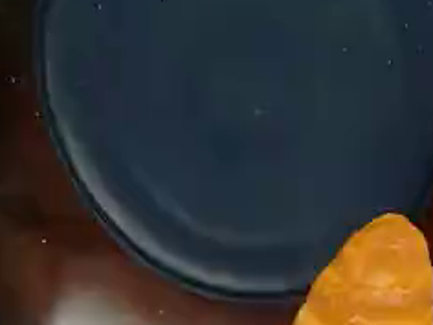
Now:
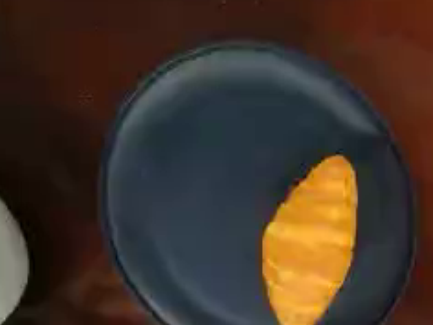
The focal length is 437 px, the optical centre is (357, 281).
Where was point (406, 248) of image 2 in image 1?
out of view
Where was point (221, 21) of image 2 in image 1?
out of view
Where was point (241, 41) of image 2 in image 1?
out of view
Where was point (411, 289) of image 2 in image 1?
out of view
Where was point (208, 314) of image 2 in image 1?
[161, 212]
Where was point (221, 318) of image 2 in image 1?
[177, 220]
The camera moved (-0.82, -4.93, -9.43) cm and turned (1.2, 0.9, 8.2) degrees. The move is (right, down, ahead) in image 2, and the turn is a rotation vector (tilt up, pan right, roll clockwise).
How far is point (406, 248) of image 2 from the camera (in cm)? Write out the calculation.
Match in image 1: out of view, so can't triangulate
Estimated depth ≈ 33.8 cm
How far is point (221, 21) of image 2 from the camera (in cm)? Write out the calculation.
Match in image 1: out of view, so can't triangulate
Estimated depth ≈ 31.6 cm
